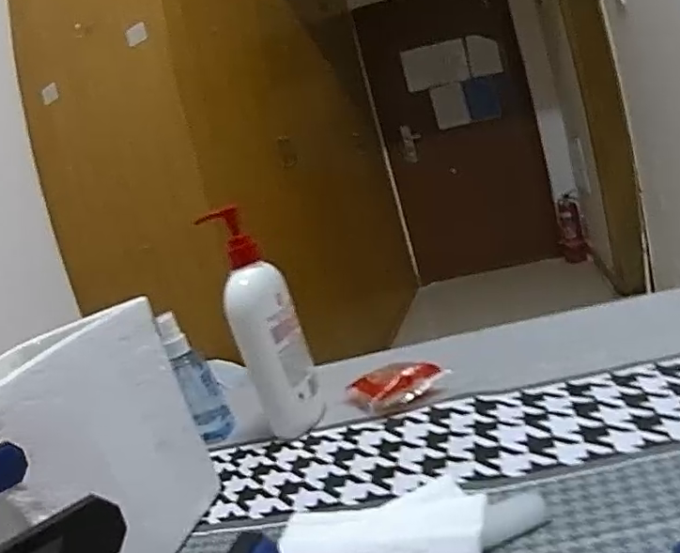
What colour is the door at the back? Dark brown
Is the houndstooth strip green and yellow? No, the houndstooth strip is black and white.
Pixel (400,106) and the crumpled white cloth @ (378,544): which of them is farther from the lens? Pixel (400,106)
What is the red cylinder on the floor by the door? It is a fire extinguisher.
Is it pixel (361,151) or the red packet @ (397,384) that's closer to the camera? The red packet @ (397,384)
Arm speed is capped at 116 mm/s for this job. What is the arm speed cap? 116 mm/s
